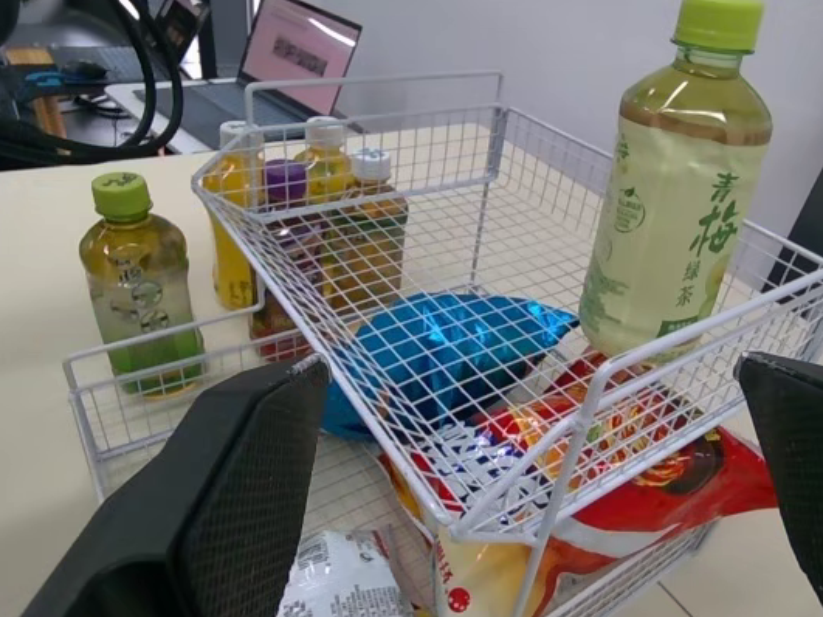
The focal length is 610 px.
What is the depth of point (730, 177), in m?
0.243
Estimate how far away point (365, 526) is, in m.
0.373
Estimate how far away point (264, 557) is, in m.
0.072
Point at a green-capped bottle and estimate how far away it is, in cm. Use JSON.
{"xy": [693, 138], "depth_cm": 23.0}
